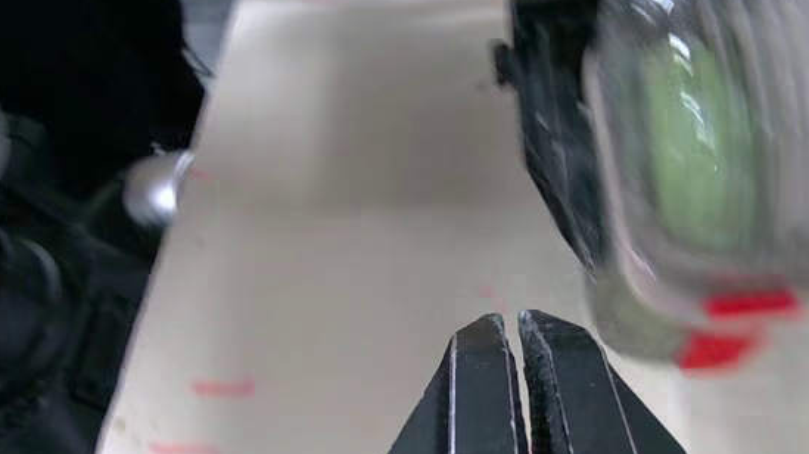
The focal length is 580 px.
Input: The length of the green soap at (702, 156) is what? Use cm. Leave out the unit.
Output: 3.5
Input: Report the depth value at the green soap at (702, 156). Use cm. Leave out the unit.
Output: 9.2
